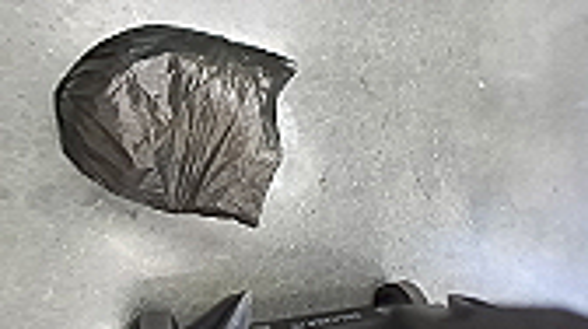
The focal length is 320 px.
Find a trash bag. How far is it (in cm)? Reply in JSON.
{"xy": [166, 96], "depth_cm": 43.1}
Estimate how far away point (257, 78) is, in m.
0.486
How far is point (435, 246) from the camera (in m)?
0.989
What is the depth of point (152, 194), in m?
0.475
